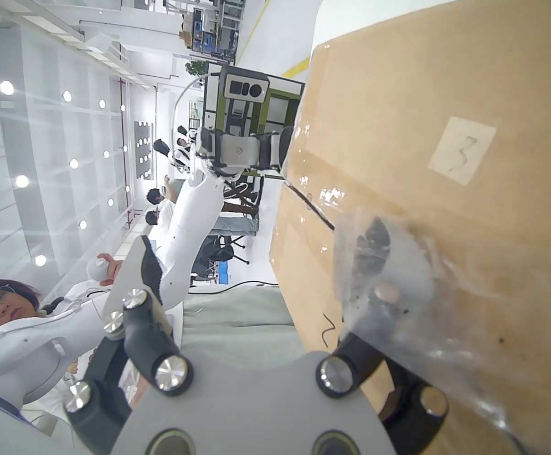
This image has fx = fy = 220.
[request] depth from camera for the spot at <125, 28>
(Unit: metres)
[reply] 3.90
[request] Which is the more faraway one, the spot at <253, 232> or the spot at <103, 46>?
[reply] spot at <103, 46>
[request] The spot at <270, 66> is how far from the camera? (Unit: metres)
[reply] 2.64
